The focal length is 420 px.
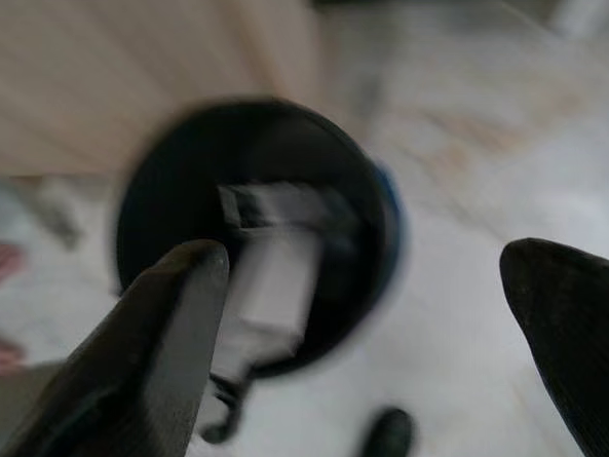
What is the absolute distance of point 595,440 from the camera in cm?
6.8

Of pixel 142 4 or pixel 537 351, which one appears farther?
pixel 142 4

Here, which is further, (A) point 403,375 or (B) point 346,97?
(B) point 346,97

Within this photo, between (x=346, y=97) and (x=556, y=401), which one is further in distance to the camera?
(x=346, y=97)

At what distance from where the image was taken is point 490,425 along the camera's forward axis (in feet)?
2.073

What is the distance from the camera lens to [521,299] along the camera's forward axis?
9.3cm

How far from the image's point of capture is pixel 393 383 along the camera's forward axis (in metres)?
0.660

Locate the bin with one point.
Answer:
[161,187]

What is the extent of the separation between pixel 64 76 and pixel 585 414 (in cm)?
43.1

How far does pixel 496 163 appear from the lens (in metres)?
0.724

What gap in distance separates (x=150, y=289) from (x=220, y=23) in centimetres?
26.9

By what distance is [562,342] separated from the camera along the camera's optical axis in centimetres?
7.8

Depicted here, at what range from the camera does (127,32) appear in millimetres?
301

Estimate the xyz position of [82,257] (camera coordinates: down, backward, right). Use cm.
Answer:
(5.6, -82.6, -44.7)

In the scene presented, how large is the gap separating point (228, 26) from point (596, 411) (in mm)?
302

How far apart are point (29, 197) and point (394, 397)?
0.812 meters

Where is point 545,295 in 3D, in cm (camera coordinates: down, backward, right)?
(1.4, -8.5, 4.9)

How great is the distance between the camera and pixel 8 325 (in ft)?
2.742
